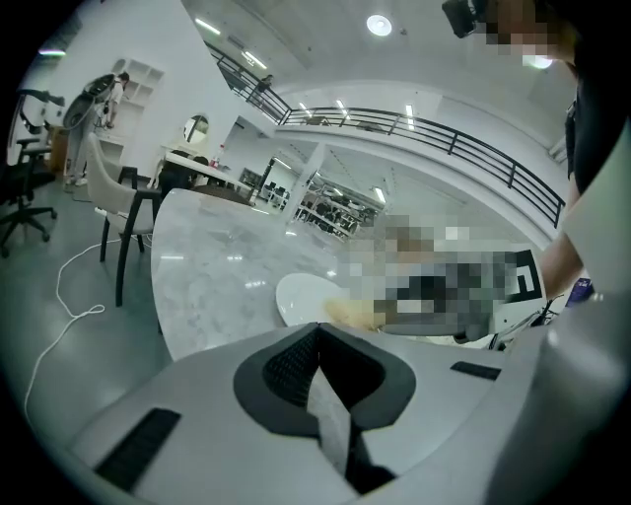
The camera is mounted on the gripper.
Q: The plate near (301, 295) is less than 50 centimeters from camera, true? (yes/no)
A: yes
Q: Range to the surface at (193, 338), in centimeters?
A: 7.9 centimeters
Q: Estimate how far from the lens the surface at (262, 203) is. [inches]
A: 209.6 inches
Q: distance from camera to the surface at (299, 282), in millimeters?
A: 210 millimeters
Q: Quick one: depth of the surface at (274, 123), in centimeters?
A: 392.1 centimeters
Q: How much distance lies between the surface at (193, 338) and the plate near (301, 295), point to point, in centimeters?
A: 12.9 centimeters
